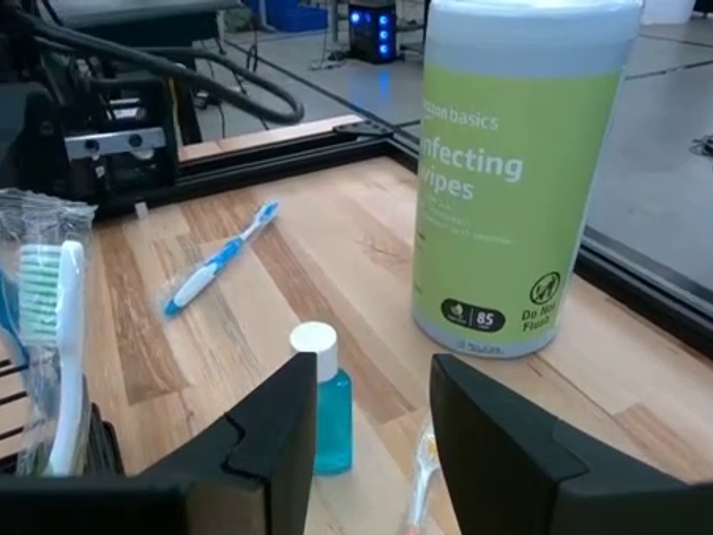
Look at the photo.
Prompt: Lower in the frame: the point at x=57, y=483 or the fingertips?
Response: the point at x=57, y=483

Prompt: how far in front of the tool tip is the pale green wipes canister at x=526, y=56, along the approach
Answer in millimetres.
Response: about 167 millimetres

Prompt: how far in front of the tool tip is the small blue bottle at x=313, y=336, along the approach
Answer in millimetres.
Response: about 119 millimetres

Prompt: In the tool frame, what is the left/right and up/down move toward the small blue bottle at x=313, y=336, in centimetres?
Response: 1.6 centimetres to the left, then 5.0 centimetres down

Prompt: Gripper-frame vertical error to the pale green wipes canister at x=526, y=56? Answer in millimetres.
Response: 73 millimetres up

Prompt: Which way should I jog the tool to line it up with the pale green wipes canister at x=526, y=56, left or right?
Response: right

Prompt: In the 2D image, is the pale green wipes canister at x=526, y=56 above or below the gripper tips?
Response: above

